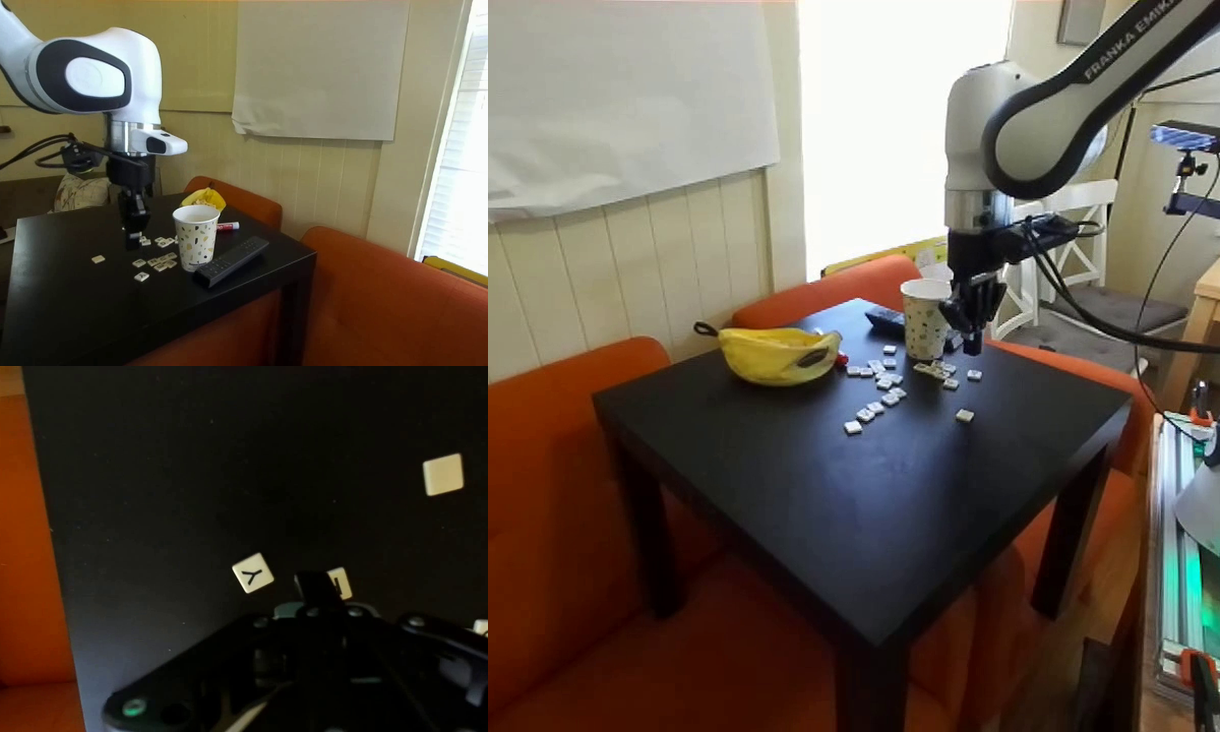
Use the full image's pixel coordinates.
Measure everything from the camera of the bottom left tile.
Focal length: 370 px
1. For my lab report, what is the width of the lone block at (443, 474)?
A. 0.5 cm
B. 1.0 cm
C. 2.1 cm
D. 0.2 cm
C. 2.1 cm
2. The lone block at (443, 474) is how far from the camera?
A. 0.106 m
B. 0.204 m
B. 0.204 m
